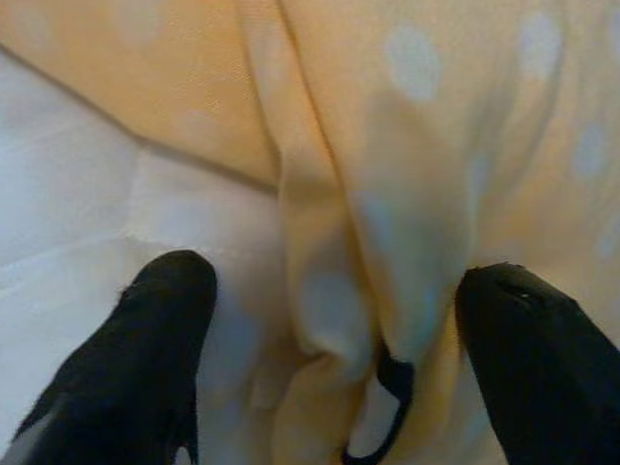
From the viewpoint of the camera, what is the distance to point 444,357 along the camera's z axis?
0.096 m

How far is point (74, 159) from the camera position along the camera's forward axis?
105mm

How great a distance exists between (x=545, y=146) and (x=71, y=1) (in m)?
0.096

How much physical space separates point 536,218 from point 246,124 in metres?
0.063

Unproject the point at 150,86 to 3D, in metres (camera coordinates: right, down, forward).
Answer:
(-0.030, -0.028, 0.089)

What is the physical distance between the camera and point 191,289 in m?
0.089

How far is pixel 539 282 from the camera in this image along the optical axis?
86 millimetres

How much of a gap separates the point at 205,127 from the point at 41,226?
0.154ft

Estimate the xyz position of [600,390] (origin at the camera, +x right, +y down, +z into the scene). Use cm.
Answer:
(3.8, 2.1, 6.1)

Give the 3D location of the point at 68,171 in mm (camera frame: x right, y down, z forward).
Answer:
(-55, -14, 105)

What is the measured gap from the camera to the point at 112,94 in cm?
9.2

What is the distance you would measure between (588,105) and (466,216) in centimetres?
4.2

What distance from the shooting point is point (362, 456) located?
0.103m

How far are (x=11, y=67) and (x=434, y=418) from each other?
0.119m

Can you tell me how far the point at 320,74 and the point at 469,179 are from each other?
32mm

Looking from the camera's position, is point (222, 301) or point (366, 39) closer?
point (366, 39)

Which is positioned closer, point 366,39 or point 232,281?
point 366,39

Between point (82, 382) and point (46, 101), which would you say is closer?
point (82, 382)

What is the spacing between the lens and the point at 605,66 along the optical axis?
0.103 meters

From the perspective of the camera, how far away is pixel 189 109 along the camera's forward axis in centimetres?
8.9

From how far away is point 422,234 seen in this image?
0.080 metres
